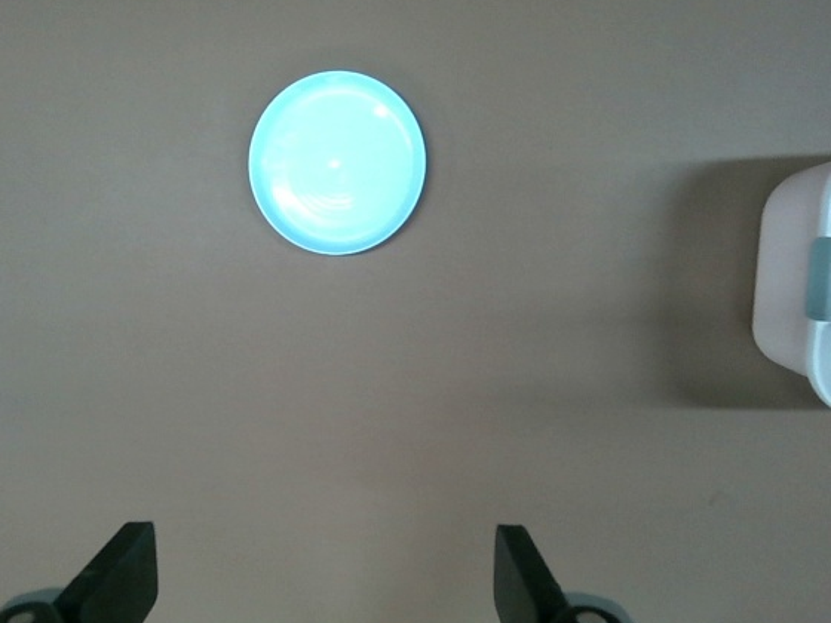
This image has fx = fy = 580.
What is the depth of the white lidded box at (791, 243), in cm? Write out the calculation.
True size ≈ 18.1 cm
Endpoints: (791, 175), (791, 370)
Apparent size = 370 - 175 = 195 px
Distance = focal length * true size / apparent size = 580 * 18.1 / 195 = 53.8 cm
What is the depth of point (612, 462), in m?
0.64
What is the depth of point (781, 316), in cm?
52.5
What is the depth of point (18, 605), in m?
0.11
